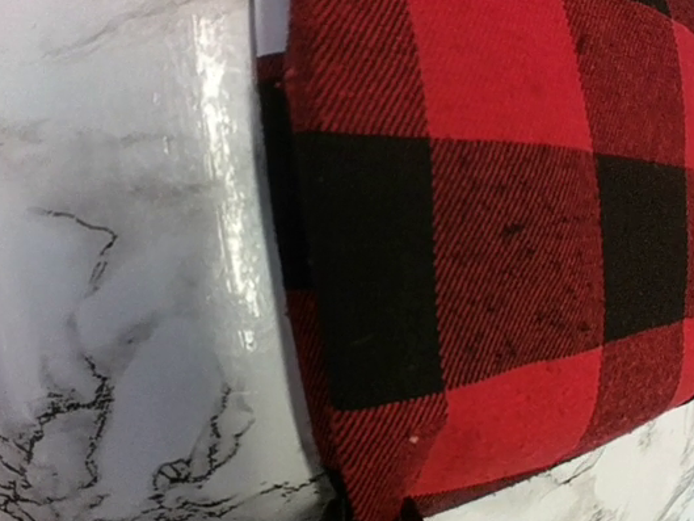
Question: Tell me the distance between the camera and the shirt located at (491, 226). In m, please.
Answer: 0.071

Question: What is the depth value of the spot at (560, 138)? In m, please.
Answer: 0.075

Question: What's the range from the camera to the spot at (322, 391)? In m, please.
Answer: 0.083

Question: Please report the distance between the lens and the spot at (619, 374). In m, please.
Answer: 0.087

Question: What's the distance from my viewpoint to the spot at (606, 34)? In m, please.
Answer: 0.078

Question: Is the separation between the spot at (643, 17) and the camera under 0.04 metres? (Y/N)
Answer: N

